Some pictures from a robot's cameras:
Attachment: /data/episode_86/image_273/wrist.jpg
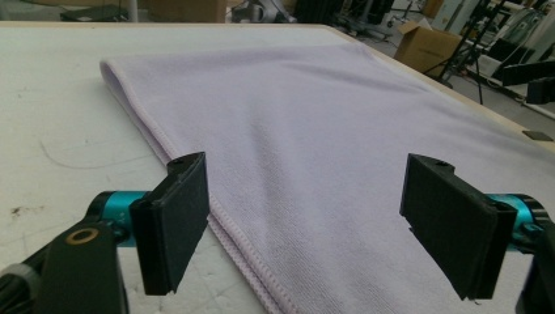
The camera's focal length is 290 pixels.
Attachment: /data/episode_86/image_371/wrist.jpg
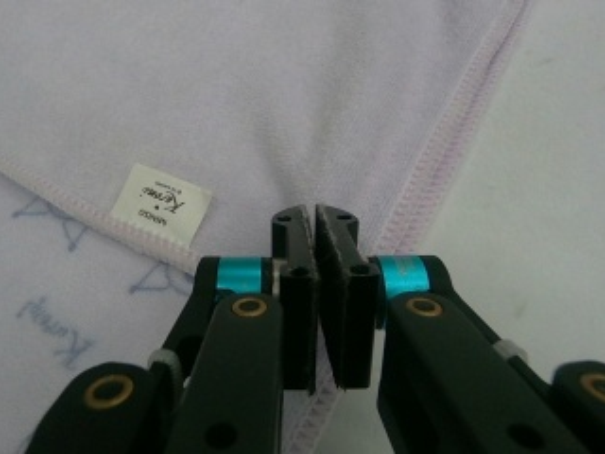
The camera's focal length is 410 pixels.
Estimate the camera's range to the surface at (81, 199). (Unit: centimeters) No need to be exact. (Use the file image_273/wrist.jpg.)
15 centimetres
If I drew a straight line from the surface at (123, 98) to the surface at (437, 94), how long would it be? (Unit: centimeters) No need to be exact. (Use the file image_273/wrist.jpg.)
40 centimetres
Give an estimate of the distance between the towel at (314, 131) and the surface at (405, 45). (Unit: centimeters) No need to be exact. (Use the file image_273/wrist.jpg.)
273 centimetres
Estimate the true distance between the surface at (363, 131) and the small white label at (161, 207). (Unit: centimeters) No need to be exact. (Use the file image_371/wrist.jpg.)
7 centimetres
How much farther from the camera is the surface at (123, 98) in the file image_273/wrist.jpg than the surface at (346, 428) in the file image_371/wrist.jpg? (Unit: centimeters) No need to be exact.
13 centimetres
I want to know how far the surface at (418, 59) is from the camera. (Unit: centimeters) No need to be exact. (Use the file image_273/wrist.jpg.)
252 centimetres
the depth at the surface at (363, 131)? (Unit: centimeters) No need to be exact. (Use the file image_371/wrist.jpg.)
15 centimetres
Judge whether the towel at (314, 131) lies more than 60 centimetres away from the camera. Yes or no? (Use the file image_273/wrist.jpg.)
no
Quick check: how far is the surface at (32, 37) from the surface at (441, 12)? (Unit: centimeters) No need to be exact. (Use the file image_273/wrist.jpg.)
421 centimetres
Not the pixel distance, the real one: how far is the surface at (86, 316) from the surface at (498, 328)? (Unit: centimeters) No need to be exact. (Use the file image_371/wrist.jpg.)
11 centimetres
